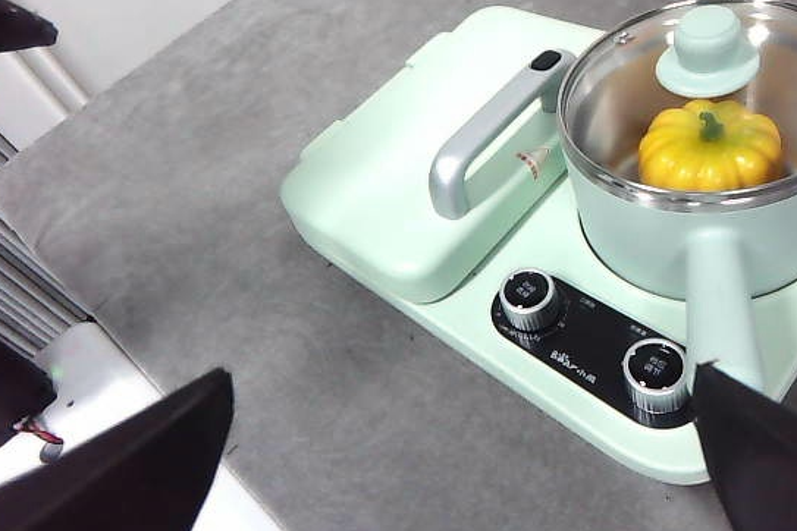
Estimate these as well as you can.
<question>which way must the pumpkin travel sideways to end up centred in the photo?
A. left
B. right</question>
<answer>A.</answer>
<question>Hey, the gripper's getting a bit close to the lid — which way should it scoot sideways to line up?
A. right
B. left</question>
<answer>A.</answer>
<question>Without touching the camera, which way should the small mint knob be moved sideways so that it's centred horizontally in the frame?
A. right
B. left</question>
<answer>B.</answer>
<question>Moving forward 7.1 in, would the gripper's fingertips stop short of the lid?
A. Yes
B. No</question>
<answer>A.</answer>
